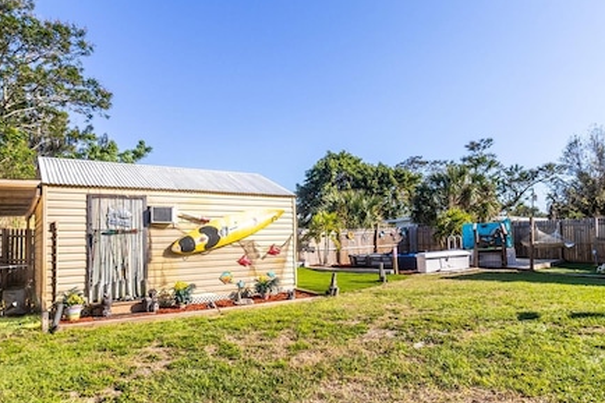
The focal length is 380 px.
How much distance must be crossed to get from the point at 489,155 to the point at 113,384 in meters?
35.0

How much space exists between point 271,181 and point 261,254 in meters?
2.20

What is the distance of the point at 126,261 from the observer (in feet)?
25.2

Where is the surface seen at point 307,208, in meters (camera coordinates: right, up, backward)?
(0.44, -0.78, -34.13)

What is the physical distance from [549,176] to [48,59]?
115 feet

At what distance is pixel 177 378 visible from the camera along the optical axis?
3848 mm

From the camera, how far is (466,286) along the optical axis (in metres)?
10.2

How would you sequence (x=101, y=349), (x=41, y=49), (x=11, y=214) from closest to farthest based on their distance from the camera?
(x=101, y=349)
(x=11, y=214)
(x=41, y=49)

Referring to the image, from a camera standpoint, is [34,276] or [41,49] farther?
[41,49]

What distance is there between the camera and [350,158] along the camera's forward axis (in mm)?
35902

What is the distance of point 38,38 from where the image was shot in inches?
777

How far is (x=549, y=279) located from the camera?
11247 mm

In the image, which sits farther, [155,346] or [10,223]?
[10,223]

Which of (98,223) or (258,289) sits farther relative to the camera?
(258,289)

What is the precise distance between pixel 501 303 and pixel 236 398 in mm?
6332

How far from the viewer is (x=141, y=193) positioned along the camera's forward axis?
8.03 meters

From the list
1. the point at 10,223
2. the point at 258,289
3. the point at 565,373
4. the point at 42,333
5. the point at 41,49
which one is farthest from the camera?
the point at 41,49

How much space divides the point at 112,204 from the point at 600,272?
601 inches

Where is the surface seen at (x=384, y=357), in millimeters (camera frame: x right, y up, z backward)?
(992, -1912, -4443)

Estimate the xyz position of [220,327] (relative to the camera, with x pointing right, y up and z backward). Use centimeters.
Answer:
(-137, -213, -623)

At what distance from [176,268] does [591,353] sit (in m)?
7.31

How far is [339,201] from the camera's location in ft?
65.9

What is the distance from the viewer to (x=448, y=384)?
358 centimetres
